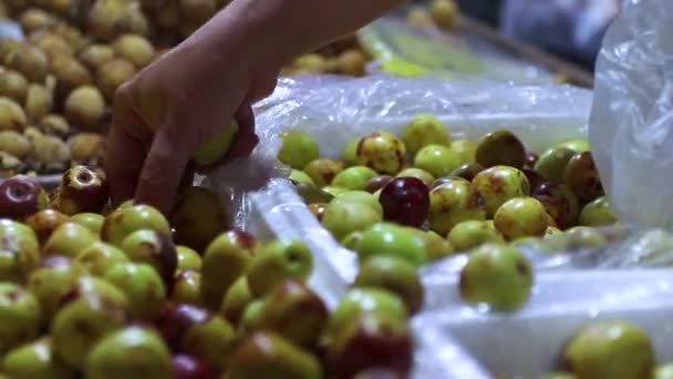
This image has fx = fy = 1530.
[request] The blemished green fruit seen at <87, 320> length in millimetres? Answer in JSON.
[reply] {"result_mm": 36}
[request] Before I do anything, I need to know how wide the wet fruit seen at <496, 277> is. Report lengths in millimetres. Answer in JSON.
[reply] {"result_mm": 30}
[request] To pick up the brown longan fruit seen at <85, 106>, how wide is it across in millimetres? Answer in JSON.
[reply] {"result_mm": 30}
[request] Guess how far the blemished green fruit seen at <87, 320> is from the lens. Report lengths in millimetres. Answer in JSON.
[reply] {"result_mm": 605}
